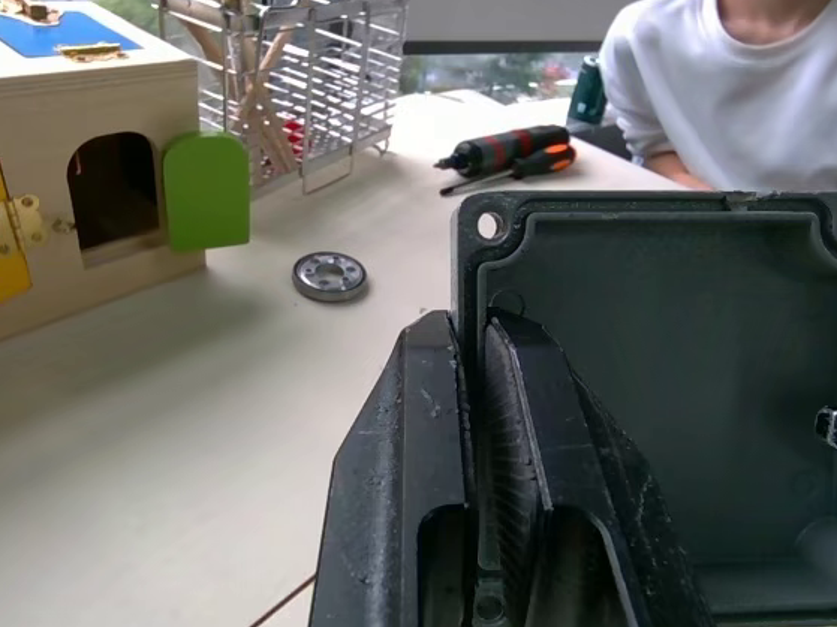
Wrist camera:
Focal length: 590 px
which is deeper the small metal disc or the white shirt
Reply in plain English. Between the white shirt and the small metal disc, the one that lies farther from the camera is the white shirt.
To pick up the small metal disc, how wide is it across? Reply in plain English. The breadth of the small metal disc is about 4.8 cm.
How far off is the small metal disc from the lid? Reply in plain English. From the lid to the small metal disc it is 29.5 cm.
